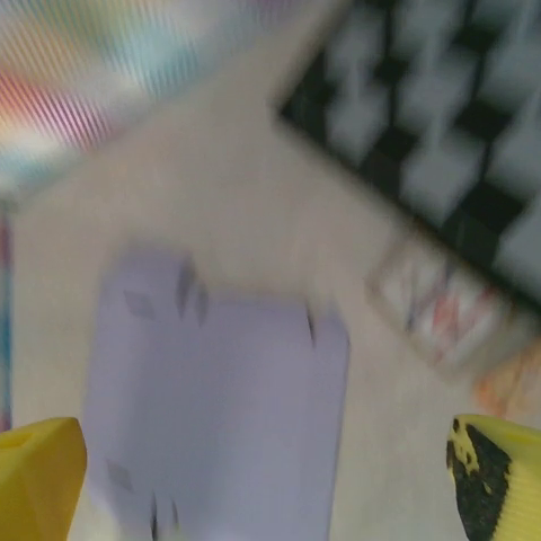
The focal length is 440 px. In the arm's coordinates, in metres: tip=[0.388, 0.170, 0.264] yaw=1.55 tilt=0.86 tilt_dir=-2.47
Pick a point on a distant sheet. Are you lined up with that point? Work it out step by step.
Distant sheet: pixel (218, 395)
Where the gripper would land if lowered straight down: (488, 373)
Offset right in the image ~ -0.248 m
Offset up in the image ~ -0.027 m
Image right, in the arm's axes = (cos(yaw), sin(yaw)) = (cos(1.55), sin(1.55)) = (0.021, 1.000)
Image up, in the arm's axes = (-sin(yaw), cos(yaw)) = (-1.000, 0.021)
Move = offset right * image right + offset up * image up = -0.248 * (0.021, 1.000) + (-0.027) * (-1.000, 0.021) = (0.022, -0.249) m
Target = tip + move = (0.388, 0.170) + (0.022, -0.249) = (0.410, -0.079) m
Length of the move = sqrt(0.022**2 + (-0.249)**2) = 0.250 m
Lined up (within 0.02 m)? 0.250 >= 0.02, so no
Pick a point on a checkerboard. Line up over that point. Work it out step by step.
Checkerboard: pixel (487, 148)
Where the gripper would land if lowered straight down: (488, 373)
Offset right in the image ~ 0.017 m
Offset up in the image ~ 0.137 m
Image right, in the arm's axes = (cos(yaw), sin(yaw)) = (cos(1.55), sin(1.55)) = (0.021, 1.000)
Image up, in the arm's axes = (-sin(yaw), cos(yaw)) = (-1.000, 0.021)
Move = offset right * image right + offset up * image up = 0.017 * (0.021, 1.000) + 0.137 * (-1.000, 0.021) = (-0.137, 0.020) m
Target = tip + move = (0.388, 0.170) + (-0.137, 0.020) = (0.251, 0.190) m
Length of the move = sqrt((-0.137)**2 + 0.020**2) = 0.138 m
Already lined up (within 0.02 m)? 0.138 >= 0.02, so no
